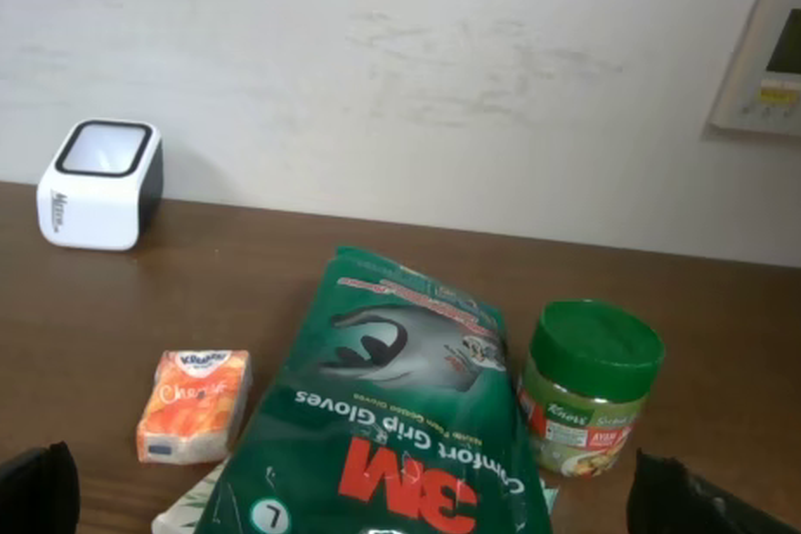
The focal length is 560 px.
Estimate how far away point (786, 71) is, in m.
0.51
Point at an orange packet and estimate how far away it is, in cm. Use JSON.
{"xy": [203, 377], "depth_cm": 33.5}
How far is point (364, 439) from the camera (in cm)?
24.3
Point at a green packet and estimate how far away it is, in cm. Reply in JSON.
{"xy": [377, 496], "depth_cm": 21.9}
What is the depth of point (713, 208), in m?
0.59
